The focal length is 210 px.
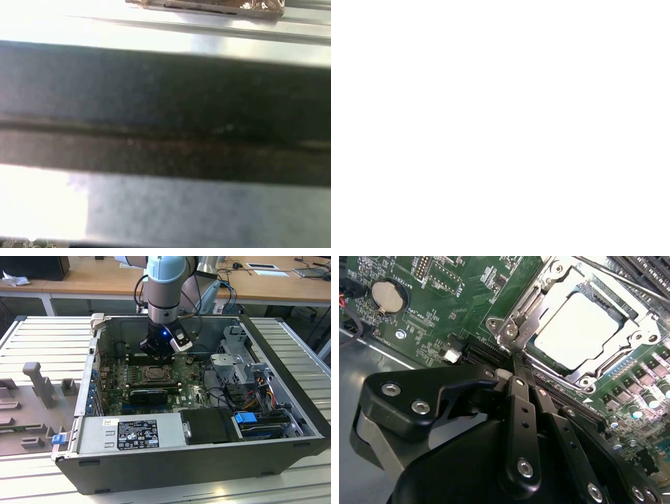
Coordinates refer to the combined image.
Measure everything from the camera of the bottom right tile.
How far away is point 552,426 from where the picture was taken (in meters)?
0.09

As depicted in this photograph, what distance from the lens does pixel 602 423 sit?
0.18 metres

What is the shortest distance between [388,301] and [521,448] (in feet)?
0.41

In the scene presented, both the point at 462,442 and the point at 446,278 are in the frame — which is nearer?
the point at 462,442

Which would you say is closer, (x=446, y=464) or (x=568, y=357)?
(x=446, y=464)

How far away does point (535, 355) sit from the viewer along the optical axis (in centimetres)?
15.0

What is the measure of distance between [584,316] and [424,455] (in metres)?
0.12

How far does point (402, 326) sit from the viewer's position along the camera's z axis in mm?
148

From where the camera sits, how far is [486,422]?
0.278ft

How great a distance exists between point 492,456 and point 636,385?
0.439ft

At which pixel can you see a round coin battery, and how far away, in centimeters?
(386, 296), 13.0 centimeters

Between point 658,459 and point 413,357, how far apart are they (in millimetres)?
245

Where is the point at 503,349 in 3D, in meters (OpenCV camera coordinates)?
(0.000, -0.022, 0.151)

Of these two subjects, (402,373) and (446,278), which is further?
(446,278)

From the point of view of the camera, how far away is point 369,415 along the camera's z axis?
2.65 inches

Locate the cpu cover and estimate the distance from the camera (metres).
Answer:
(532, 304), 0.127 metres

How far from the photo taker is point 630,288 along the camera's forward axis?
0.12m

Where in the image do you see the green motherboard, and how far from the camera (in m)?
(457, 303), 0.135 m

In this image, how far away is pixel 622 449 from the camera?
206 millimetres

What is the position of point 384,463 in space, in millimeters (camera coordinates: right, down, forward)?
(-39, 28, 66)
